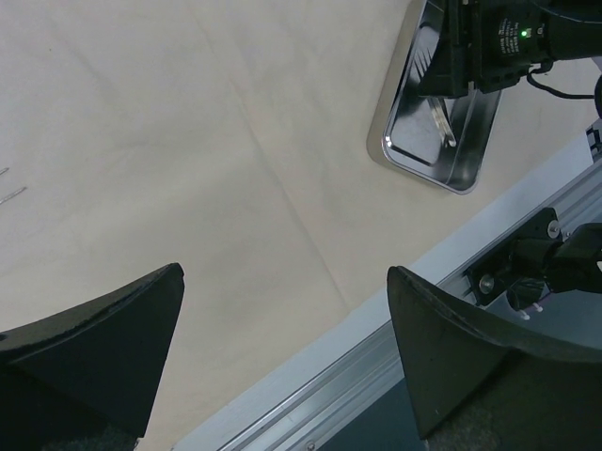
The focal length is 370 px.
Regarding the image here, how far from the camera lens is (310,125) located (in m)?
0.431

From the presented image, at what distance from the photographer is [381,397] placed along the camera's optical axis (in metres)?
0.513

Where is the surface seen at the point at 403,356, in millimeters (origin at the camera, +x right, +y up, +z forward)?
(37, -44, 128)

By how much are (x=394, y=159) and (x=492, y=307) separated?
0.303 m

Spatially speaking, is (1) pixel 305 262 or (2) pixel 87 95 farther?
(1) pixel 305 262

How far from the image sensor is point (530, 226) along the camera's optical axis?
58.2cm

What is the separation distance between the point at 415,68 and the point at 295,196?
0.214m

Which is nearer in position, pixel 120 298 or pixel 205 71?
pixel 120 298

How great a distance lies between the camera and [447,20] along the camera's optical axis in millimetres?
386

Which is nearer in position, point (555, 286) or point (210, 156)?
point (210, 156)

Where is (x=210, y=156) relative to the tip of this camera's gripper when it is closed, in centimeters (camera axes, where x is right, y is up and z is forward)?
(-8.9, 9.5, 24.2)

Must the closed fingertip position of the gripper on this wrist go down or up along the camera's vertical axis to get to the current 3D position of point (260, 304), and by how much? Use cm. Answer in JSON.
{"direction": "down", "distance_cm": 7.0}

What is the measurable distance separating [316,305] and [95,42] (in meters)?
0.361

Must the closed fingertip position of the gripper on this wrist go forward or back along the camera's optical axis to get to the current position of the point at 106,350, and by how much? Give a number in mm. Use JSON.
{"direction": "back", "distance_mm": 59}

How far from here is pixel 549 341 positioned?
76 mm

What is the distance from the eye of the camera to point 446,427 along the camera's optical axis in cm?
9.1

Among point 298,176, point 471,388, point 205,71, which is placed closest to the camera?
point 471,388

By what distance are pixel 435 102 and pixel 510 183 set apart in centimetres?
19.0

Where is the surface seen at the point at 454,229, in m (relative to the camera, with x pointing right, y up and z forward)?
(0.224, 0.000, 0.530)

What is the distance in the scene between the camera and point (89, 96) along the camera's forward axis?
0.344 meters

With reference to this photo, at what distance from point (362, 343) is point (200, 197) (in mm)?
282

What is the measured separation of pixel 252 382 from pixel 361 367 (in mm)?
151

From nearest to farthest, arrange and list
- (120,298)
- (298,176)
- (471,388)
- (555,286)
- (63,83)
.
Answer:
(471,388) → (120,298) → (63,83) → (298,176) → (555,286)

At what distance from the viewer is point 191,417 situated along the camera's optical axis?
0.411 meters

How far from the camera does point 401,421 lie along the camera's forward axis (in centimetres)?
53.2

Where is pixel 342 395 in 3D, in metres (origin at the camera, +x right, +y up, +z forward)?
(0.058, -0.219, 0.488)

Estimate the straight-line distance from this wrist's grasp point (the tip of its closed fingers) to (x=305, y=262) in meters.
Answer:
0.297
